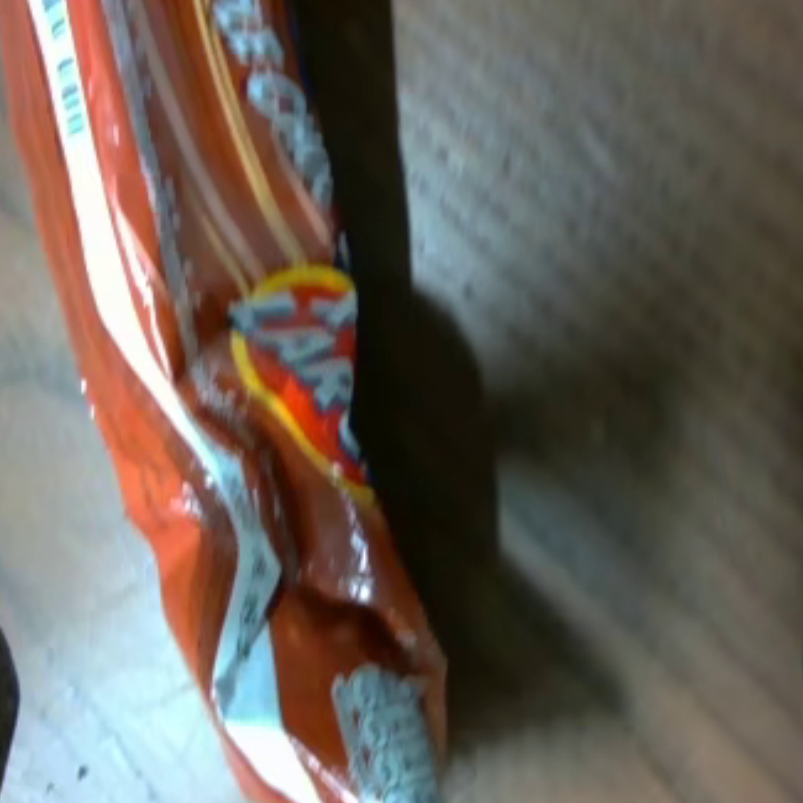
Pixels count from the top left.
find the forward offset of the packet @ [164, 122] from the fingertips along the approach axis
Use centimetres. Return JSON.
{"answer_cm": 1.8}
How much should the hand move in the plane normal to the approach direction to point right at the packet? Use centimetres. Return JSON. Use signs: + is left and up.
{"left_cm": 2.4, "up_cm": 6.0}
